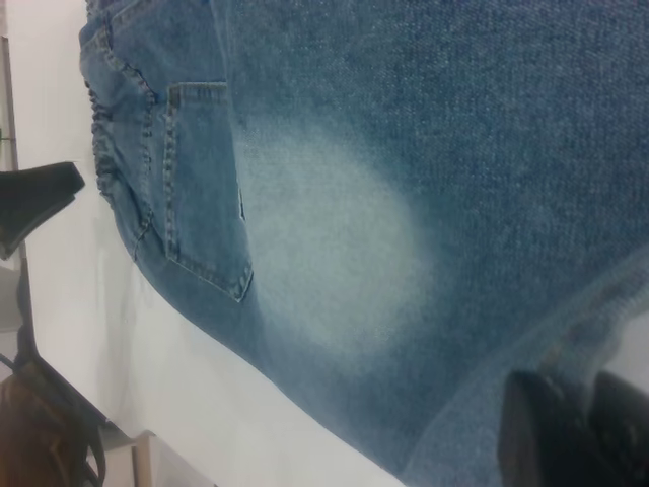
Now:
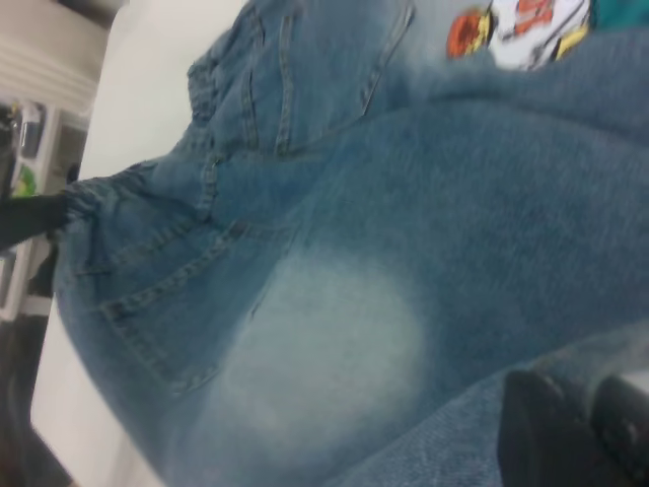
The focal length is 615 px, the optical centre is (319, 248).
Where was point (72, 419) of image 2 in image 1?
[72, 345]
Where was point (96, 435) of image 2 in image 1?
[93, 353]
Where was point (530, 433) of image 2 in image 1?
on the gripper
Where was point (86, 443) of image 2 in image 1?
[88, 364]
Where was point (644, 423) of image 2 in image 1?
on the gripper
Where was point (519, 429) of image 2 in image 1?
on the gripper
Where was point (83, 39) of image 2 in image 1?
out of view
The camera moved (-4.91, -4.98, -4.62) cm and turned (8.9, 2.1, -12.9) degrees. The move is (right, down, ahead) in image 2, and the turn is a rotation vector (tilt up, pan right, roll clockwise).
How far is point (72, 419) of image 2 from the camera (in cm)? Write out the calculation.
Match in image 1: (72, 345)
Lens distortion: small
Corrected for the turn = (72, 345) rotated by (-8.9, -2.1, 12.9) degrees = (10, 384)
Disparity in x = 10 - 72 = -62 px
Pixels from centre = 10 - 319 = -309 px
Depth = (focal length * move right - pixels from centre * move ahead) / disparity = (615 * (-4.91) - (-309) * (-4.62)) / (-62) = (-3019.65 - 1427.58) / (-62) = -4447.23 / (-62) = 71.7 cm
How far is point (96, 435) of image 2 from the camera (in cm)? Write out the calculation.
Match in image 1: (93, 353)
Lens distortion: small
Corrected for the turn = (93, 353) rotated by (-8.9, -2.1, 12.9) degrees = (29, 397)
Disparity in x = 29 - 96 = -67 px
Pixels from centre = 29 - 319 = -290 px
Depth = (focal length * move right - pixels from centre * move ahead) / disparity = (615 * (-4.91) - (-290) * (-4.62)) / (-67) = (-3019.65 - 1339.8) / (-67) = -4359.45 / (-67) = 65.1 cm
